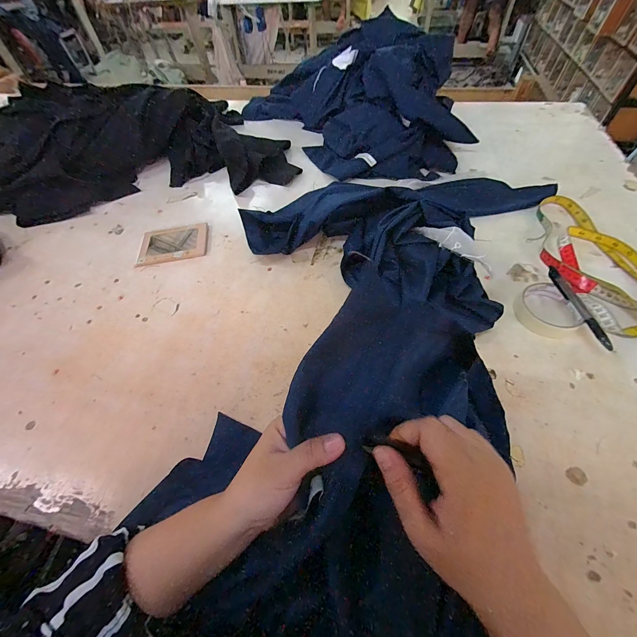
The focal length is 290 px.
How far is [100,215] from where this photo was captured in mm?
646

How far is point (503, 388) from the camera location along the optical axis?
365mm

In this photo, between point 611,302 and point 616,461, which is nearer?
point 616,461

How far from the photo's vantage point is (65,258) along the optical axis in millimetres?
570

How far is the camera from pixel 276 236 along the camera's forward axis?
533 mm

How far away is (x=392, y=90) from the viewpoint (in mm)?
642

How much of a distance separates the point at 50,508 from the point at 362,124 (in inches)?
33.69

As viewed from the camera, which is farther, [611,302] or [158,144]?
[158,144]

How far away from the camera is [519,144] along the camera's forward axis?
2.299ft

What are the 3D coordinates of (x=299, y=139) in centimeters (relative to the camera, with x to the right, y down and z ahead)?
(-5.3, -49.5, 79.4)

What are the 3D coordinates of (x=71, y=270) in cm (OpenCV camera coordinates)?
(-46.9, -9.1, 54.5)

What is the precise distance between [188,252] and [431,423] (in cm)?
51.9

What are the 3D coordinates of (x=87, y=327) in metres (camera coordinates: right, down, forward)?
(-0.375, 0.014, 0.467)

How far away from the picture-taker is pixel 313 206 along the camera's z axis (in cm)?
52.2

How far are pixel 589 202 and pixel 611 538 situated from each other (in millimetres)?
595

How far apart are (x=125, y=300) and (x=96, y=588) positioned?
39.6cm

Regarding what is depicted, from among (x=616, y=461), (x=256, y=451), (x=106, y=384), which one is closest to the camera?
(x=256, y=451)

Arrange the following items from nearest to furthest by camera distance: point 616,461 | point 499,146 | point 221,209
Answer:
1. point 616,461
2. point 221,209
3. point 499,146

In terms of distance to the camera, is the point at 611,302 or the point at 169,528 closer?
the point at 169,528

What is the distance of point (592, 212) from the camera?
22.06 inches

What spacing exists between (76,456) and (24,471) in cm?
5.8

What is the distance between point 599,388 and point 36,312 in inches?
33.38

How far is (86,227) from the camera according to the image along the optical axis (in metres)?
0.619
